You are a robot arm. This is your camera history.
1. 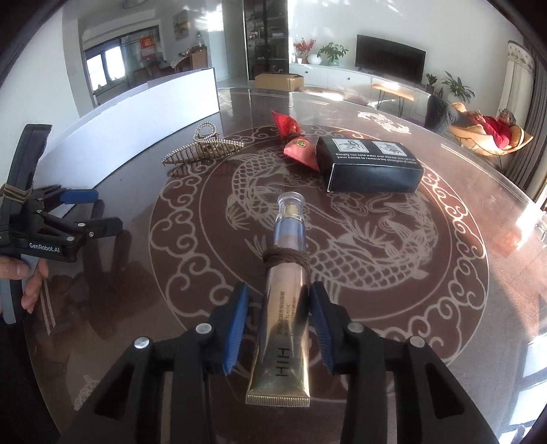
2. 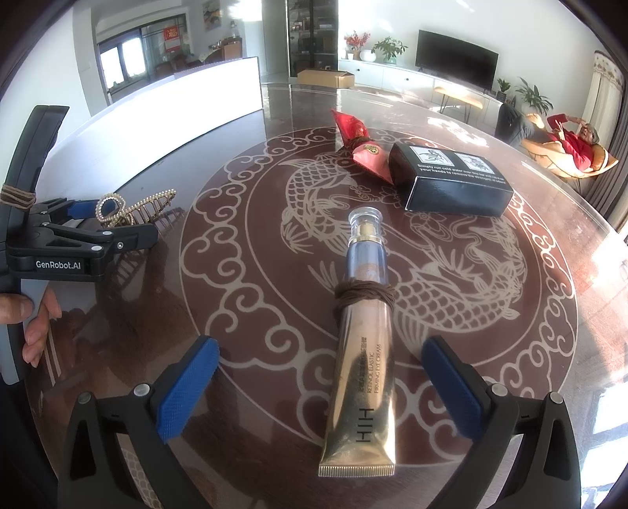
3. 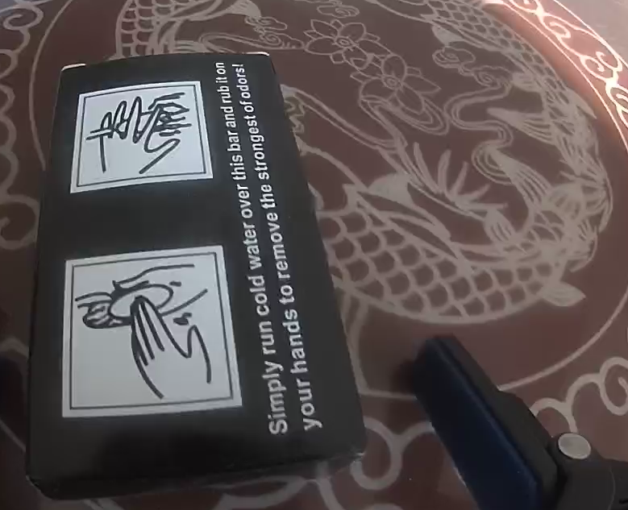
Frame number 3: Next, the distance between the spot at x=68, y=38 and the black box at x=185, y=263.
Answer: 5.1 inches.
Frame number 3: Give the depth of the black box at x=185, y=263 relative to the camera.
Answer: 3.9 inches.
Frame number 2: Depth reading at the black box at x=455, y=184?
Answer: 5.9 inches.
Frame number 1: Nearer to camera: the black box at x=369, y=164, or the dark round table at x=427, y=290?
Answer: The dark round table.
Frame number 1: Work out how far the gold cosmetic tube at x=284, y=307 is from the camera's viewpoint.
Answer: 4.2 inches.
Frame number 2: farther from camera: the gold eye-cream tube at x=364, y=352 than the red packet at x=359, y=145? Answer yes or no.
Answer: No.
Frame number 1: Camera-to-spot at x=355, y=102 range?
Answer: 79.3 inches.
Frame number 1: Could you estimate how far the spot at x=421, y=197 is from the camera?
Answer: 7.5 inches.
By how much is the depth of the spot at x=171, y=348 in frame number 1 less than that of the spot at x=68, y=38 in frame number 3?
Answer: 3.8 inches.
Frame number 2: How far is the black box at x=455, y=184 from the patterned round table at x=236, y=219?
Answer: 6.6 inches.
